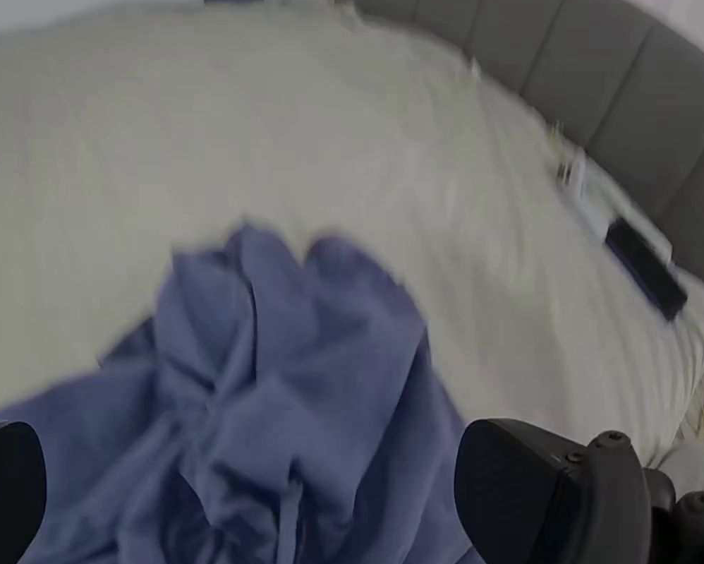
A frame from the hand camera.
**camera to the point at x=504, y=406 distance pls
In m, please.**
0.338 m, roughly.

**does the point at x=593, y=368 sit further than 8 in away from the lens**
Yes.

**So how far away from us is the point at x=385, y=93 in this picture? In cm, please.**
The camera is 66.4 cm from the point at x=385, y=93.

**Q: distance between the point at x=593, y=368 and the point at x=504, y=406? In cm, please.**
The distance is about 14.8 cm.

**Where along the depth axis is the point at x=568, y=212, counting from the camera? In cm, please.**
I'd estimate 56.0 cm.

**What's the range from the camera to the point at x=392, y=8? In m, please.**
0.800 m.

